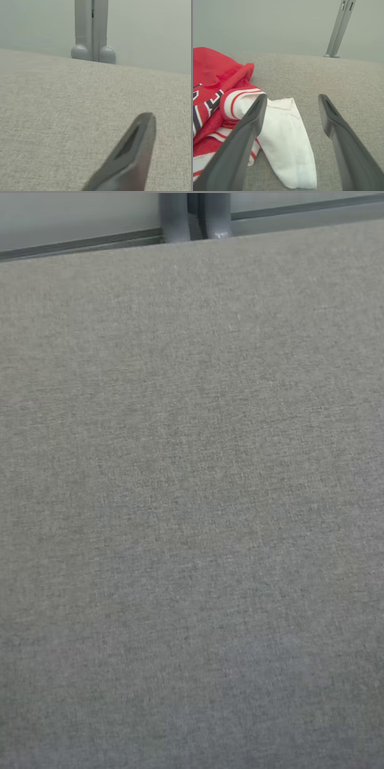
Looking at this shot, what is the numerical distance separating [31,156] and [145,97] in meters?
0.146

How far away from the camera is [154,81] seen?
38.9 centimetres

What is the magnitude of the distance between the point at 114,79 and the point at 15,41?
0.472 m

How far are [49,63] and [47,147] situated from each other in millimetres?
171

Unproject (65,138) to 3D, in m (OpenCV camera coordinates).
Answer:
(-0.024, 0.039, 0.281)

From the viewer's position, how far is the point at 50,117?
1.005ft

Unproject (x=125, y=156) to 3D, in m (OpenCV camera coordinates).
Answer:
(0.009, 0.018, 0.087)

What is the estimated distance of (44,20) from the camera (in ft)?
2.475

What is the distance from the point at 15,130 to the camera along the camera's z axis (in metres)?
0.290

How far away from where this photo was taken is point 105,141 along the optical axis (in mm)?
278

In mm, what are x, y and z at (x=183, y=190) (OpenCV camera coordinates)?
(69, 79, 228)

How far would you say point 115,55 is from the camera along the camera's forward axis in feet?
2.560

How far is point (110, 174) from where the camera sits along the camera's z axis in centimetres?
8.2

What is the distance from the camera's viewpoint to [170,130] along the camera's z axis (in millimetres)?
292

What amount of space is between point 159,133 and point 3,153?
133mm

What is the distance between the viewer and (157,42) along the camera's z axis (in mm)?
734
